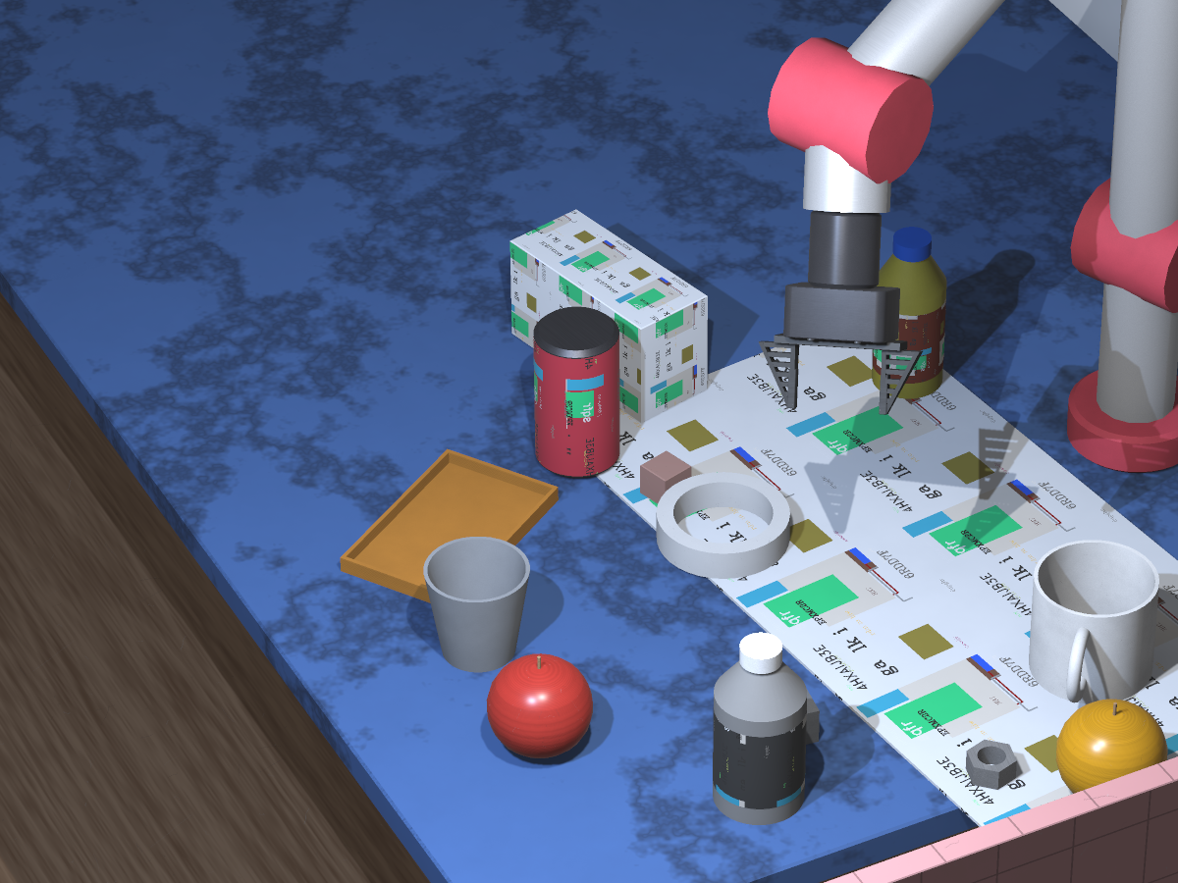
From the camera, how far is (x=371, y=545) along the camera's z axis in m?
3.763

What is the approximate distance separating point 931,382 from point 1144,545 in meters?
0.247

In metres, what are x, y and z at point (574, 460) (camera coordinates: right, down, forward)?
(-0.011, 0.015, 3.815)

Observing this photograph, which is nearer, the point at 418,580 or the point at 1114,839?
the point at 1114,839

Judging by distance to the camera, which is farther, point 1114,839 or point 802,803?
point 802,803

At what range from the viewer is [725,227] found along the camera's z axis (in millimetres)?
4109

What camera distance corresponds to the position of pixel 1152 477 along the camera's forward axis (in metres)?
3.830

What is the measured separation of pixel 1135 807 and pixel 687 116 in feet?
3.947

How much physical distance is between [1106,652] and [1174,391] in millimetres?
332

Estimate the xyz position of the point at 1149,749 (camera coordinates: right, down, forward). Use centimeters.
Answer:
(39.4, 21.6, 347.6)

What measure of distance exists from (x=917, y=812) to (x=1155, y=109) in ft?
1.836

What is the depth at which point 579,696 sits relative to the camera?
353.6 cm

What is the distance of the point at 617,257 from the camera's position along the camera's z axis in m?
3.909

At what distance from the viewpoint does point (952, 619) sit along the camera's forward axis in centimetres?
368.8

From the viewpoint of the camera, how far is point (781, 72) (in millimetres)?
3450

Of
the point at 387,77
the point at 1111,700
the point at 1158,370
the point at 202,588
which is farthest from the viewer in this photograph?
the point at 202,588

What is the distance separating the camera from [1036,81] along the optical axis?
4.284m
